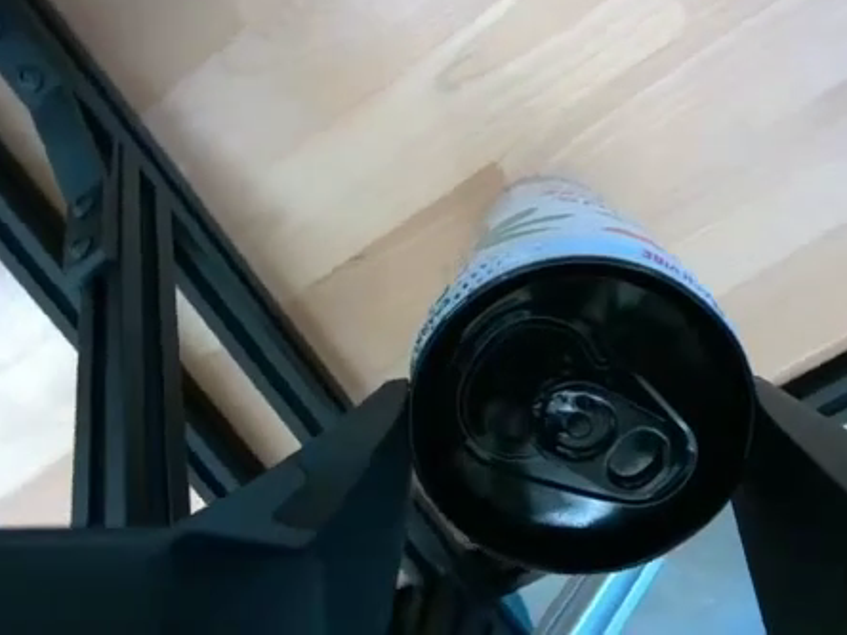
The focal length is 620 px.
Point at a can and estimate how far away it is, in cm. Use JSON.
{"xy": [584, 407], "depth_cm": 9.4}
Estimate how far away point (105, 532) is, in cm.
3.6
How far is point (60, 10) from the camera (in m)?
0.235
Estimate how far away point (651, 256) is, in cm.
9.4
